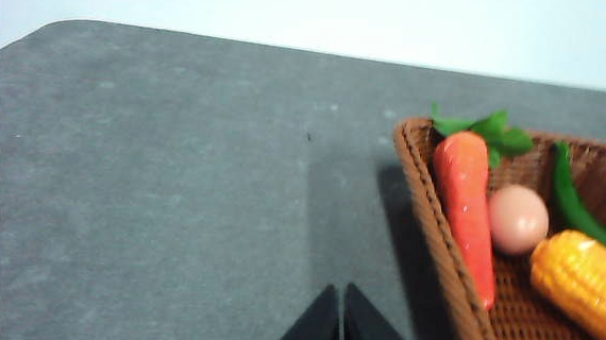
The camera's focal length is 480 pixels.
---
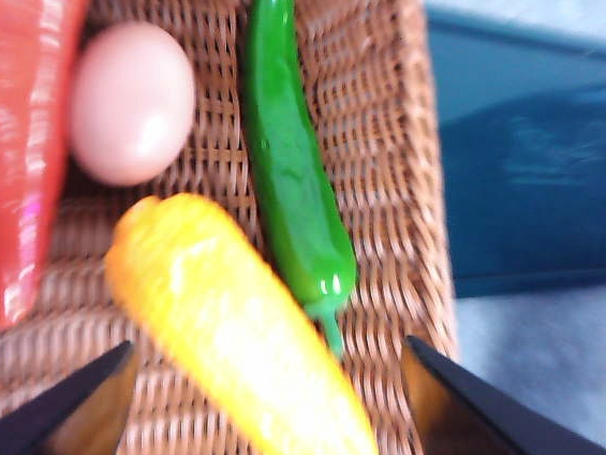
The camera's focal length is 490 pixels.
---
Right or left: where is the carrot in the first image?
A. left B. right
B
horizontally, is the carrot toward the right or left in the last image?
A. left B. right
A
